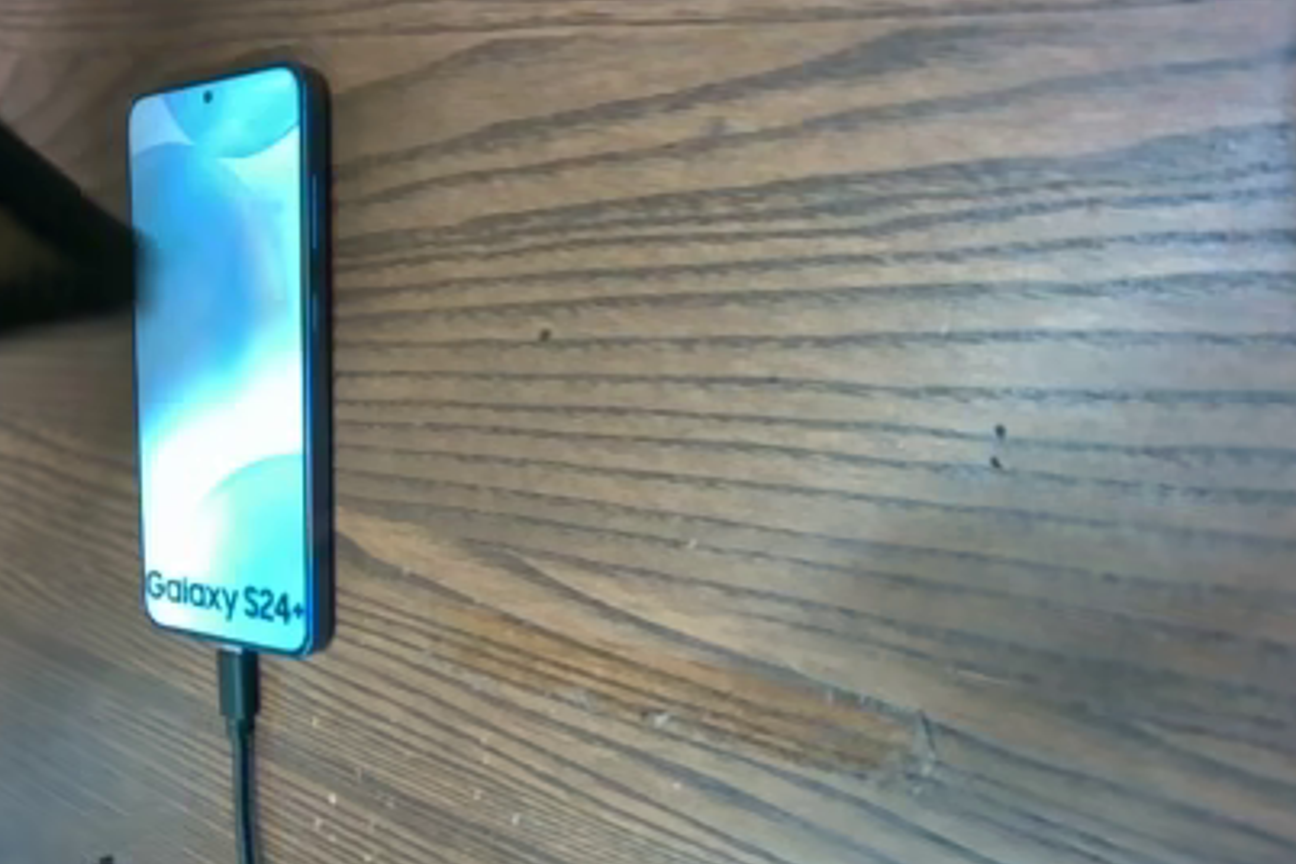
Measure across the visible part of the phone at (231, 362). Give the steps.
Real size ≈ 15.7 cm
Edges: (228, 76), (235, 643)
Size in pixels = √((235 - 228)² + (643 - 76)²) = 567 px
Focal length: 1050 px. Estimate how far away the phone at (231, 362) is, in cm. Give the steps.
Depth = focal length · real size / size in pixels = 1050 · 15.7 / 567 = 29.1 cm
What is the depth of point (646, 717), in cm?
24.5
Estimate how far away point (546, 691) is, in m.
0.259
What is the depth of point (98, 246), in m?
0.217
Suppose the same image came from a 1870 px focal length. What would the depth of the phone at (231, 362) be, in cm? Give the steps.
Depth = focal length · real size / size in pixels = 1870 · 15.7 / 567 = 51.8 cm
